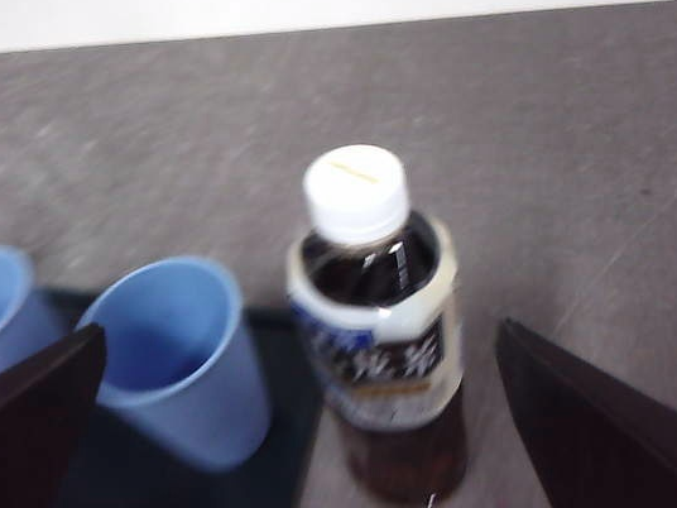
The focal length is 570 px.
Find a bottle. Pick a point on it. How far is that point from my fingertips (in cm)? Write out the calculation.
Where the fingertips would meet: pixel (305, 339), depth ~ 12.3 cm
Bottle: pixel (373, 271), depth ~ 18.1 cm
Forward = object depth - fingertip depth = 18.1 - 12.3 = 5.8 cm
Right of the fingertips ~ 2.2 cm
Down from the fingertips ~ -0.8 cm
Straight-line distance = sqrt(forward**2 + right**2 + down**2) = sqrt(5.8**2 + 2.2**2 + (-0.8)**2) = 6.3 cm
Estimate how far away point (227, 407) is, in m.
0.278
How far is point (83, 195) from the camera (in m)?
0.540
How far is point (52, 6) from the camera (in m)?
0.750
